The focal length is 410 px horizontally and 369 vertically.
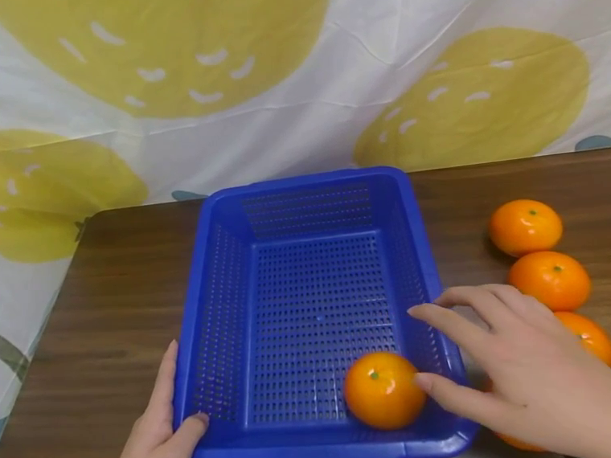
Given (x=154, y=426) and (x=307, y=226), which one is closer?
(x=154, y=426)

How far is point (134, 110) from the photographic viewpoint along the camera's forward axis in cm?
47.1

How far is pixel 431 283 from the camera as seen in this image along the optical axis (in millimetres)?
419

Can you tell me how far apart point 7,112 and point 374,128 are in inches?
17.35

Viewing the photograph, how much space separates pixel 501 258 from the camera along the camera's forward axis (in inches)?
20.90

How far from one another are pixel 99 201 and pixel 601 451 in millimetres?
683

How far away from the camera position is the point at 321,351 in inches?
19.75

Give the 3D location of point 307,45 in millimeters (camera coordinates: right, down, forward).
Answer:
(3, -219, 443)

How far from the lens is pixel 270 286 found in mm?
566

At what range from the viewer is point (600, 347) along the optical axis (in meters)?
0.391

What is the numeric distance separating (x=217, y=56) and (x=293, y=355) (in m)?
0.384

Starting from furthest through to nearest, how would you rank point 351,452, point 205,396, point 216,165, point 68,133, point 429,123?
point 216,165 > point 429,123 > point 68,133 > point 205,396 > point 351,452

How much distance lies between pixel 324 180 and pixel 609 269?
360mm

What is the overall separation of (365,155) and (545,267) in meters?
0.285

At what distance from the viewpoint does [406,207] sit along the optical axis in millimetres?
481

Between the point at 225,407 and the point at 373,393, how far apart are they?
163 mm

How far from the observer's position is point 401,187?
1.637ft

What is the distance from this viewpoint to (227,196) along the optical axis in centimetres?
54.6

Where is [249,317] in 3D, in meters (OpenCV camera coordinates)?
(-0.073, 0.127, 0.534)

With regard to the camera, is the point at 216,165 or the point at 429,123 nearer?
the point at 429,123

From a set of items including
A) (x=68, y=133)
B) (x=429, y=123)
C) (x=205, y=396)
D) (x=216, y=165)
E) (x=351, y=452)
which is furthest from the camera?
(x=216, y=165)

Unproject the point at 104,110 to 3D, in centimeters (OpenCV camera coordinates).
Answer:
(-23.9, -15.6, 48.1)
